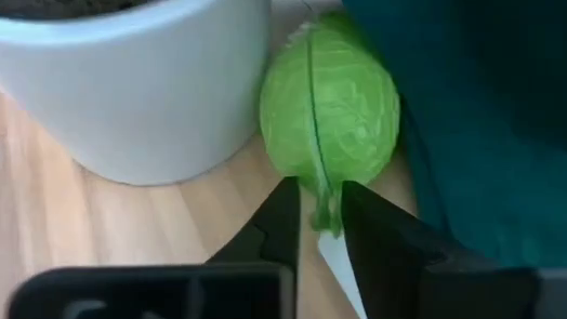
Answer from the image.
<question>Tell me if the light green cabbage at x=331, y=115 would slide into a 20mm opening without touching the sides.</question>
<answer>Nope</answer>
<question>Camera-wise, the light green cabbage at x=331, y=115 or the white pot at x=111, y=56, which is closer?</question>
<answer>The nearer one is the white pot.</answer>
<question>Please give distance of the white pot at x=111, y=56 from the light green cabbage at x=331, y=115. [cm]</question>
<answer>Around 6.2cm.</answer>
